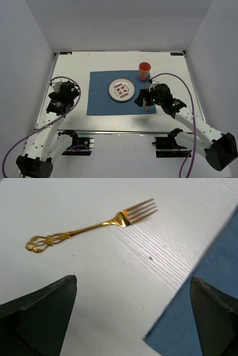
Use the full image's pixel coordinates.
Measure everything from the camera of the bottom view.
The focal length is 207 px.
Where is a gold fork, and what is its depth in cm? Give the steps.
Position in the image: (90, 227)
Opposite edges: (26, 248), (156, 207)
Apparent size = sqrt((156 - 26)^2 + (248 - 207)^2) = 136 px
Physical size: about 20.9 cm
Depth = focal length * physical size / apparent size = 207 * 20.9 / 136 = 31.8 cm
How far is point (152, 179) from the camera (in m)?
0.336
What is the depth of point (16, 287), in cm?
29.9
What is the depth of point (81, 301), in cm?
30.9
